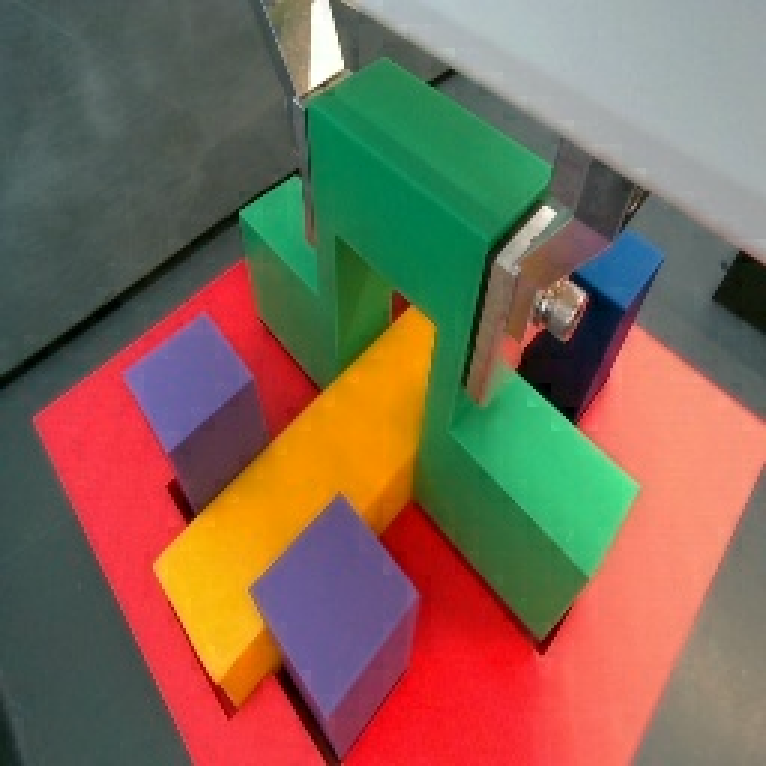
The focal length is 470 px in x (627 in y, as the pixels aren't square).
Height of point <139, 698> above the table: 0.0 centimetres.
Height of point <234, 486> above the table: 8.0 centimetres.
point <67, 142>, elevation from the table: 6.3 centimetres.
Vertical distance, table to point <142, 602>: 5.3 centimetres.
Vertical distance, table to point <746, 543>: 0.0 centimetres.
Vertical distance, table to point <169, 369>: 10.7 centimetres.
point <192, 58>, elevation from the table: 7.0 centimetres.
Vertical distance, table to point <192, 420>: 10.7 centimetres.
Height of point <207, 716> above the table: 5.3 centimetres.
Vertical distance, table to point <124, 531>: 5.3 centimetres.
